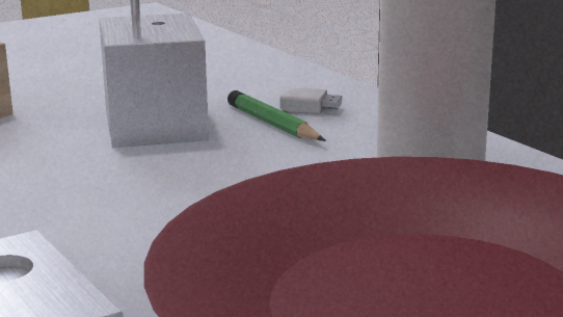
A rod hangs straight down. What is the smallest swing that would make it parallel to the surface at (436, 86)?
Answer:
Approximately 0°.
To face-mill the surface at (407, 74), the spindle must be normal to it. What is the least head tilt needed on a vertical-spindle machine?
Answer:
Approximately 90°.
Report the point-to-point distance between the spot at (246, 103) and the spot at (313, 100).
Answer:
Approximately 4 centimeters.
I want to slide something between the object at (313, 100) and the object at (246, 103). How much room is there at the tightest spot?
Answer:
Approximately 1 centimeter.
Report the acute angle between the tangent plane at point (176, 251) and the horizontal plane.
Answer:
Approximately 25°.
